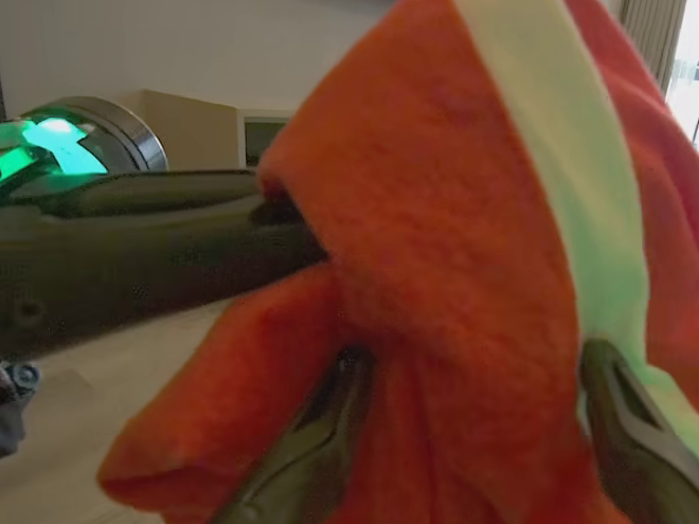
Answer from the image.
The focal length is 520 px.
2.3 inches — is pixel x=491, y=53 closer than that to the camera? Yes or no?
no
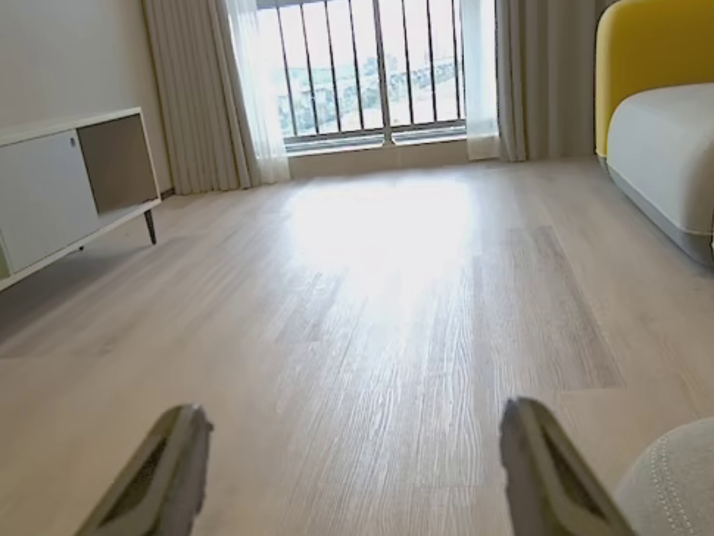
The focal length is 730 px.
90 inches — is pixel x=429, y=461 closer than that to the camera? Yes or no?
yes
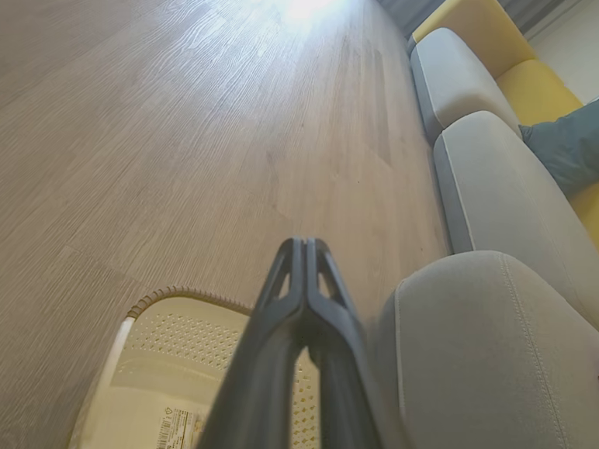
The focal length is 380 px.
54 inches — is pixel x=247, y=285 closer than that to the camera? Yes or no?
yes
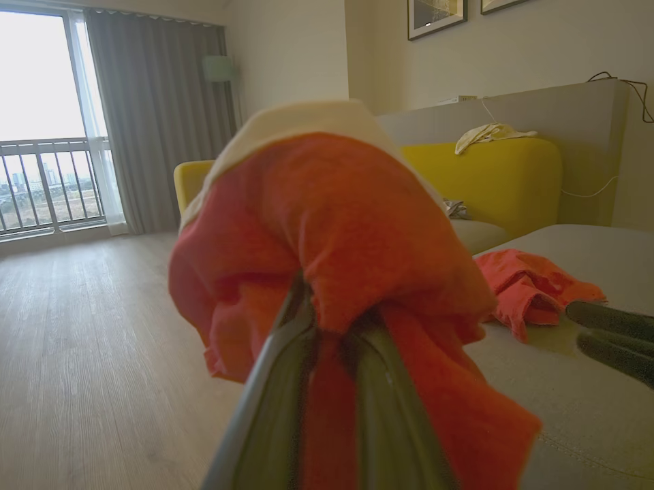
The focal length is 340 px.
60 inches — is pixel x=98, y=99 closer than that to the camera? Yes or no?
no
